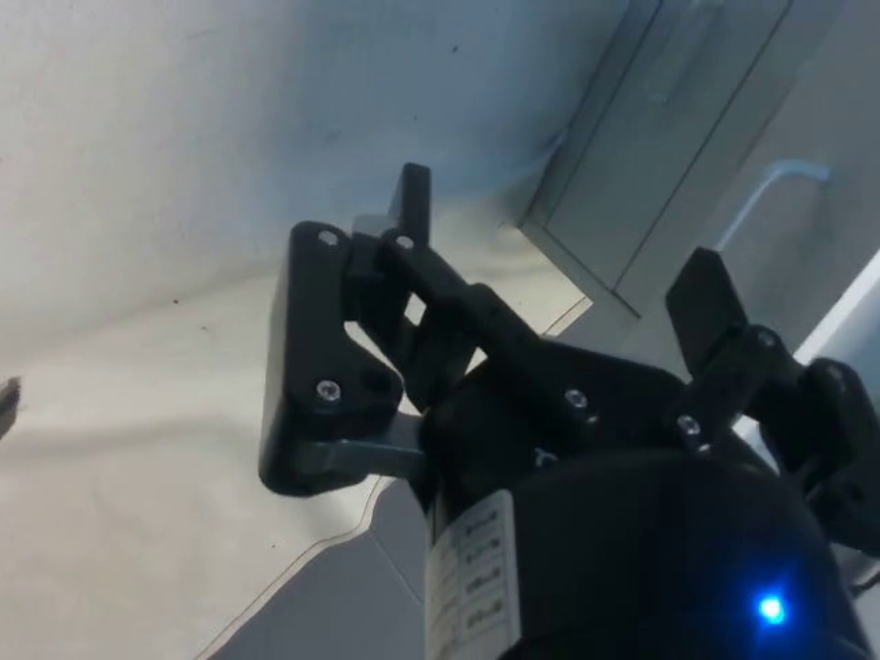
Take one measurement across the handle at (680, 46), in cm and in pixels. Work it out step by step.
Actual size ≈ 2.2 cm
Endpoints: (667, 38), (696, 56)
Apparent size = sqrt((696 - 667)^2 + (56 - 38)^2) = 34 px
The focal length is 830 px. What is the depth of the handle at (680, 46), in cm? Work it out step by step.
Distance from the camera = focal length * actual size / apparent size = 830 * 2.2 / 34 = 53.7 cm
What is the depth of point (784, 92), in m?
0.472
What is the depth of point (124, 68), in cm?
37.0
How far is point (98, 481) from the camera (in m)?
0.552
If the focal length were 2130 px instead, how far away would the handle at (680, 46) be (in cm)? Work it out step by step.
Distance from the camera = focal length * actual size / apparent size = 2130 * 2.2 / 34 = 137.8 cm
